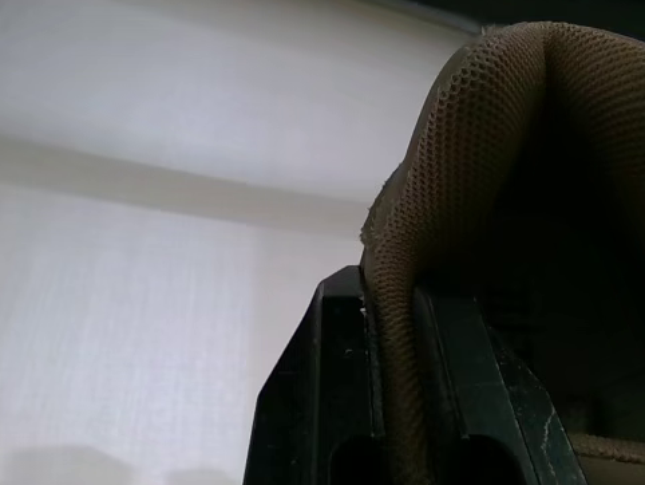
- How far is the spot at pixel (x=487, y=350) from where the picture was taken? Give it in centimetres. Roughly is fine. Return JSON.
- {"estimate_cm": 7}
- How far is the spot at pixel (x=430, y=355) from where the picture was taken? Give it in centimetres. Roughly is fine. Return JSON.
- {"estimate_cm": 7}
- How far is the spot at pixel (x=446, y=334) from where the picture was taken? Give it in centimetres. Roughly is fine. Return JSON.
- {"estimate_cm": 7}
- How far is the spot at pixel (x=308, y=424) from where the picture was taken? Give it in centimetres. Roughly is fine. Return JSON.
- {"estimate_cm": 6}
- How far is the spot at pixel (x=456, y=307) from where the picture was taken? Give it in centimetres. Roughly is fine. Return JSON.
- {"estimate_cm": 8}
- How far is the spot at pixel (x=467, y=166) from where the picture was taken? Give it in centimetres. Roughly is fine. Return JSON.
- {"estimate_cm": 8}
